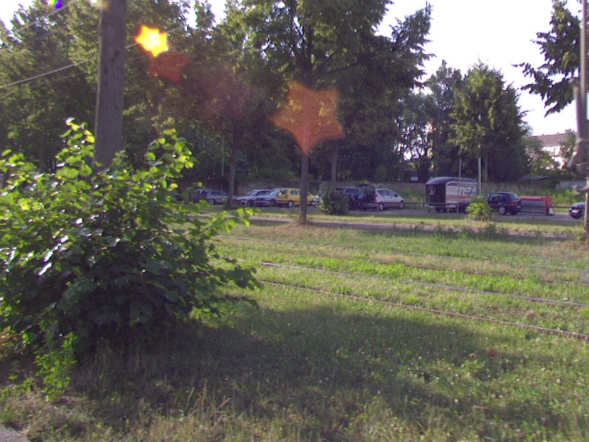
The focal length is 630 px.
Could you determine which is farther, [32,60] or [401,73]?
[32,60]

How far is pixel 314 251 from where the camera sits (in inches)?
571

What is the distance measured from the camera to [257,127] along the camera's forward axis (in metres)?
40.9

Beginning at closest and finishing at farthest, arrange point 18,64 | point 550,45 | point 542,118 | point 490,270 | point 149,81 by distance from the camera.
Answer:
point 490,270, point 550,45, point 542,118, point 149,81, point 18,64

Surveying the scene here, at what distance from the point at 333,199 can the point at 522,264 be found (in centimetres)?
2405

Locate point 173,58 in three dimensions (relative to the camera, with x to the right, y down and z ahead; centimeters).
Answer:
(-542, -717, 2896)

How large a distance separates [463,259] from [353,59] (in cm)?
1074

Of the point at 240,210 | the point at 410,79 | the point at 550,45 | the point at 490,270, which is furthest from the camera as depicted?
the point at 410,79

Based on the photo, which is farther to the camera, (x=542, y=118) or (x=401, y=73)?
(x=401, y=73)

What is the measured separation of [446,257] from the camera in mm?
12904

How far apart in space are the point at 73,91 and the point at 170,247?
30357 millimetres

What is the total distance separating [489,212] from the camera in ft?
88.8

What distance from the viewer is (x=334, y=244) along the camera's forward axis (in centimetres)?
1599

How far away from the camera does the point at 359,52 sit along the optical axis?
20.5 metres

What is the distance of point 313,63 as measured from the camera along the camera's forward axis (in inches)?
783

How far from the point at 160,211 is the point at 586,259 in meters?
9.15

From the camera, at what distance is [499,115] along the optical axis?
86.5ft

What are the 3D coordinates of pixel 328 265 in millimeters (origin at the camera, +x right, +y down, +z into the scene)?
(625, 773, 11318)

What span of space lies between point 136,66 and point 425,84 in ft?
38.5

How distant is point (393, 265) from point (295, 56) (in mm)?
12680

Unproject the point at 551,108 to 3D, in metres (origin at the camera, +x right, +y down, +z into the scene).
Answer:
(5.76, -2.43, 13.29)

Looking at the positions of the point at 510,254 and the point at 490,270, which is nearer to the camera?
the point at 490,270

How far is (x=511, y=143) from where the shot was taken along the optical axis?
26.3 m
